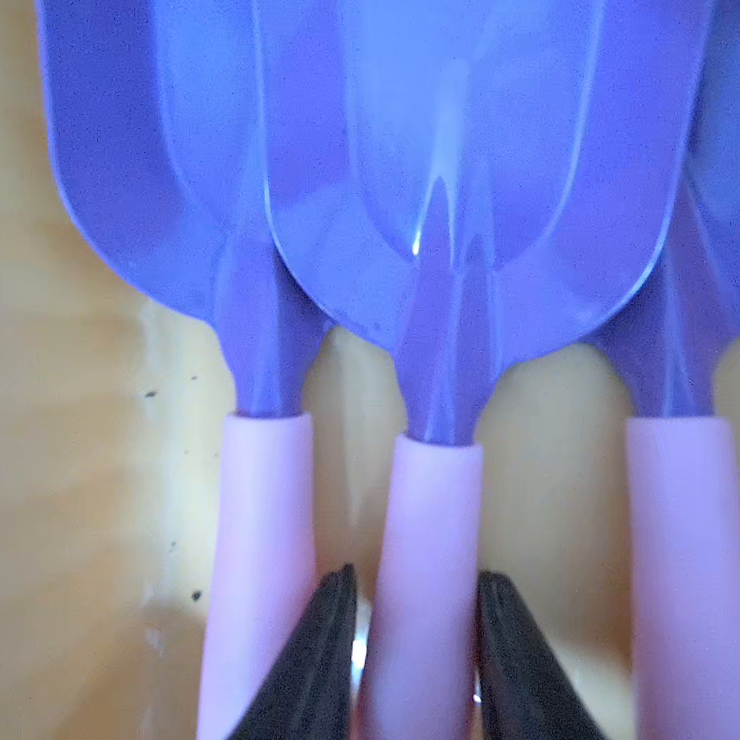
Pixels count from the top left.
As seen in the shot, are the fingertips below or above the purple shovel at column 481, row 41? below
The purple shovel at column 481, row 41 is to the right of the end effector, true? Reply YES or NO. YES
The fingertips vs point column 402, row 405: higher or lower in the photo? lower
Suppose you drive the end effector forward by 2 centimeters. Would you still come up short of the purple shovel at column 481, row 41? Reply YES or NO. YES
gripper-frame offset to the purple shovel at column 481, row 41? 1.1 centimeters to the right, then 9.2 centimeters up, then 3.4 centimeters forward
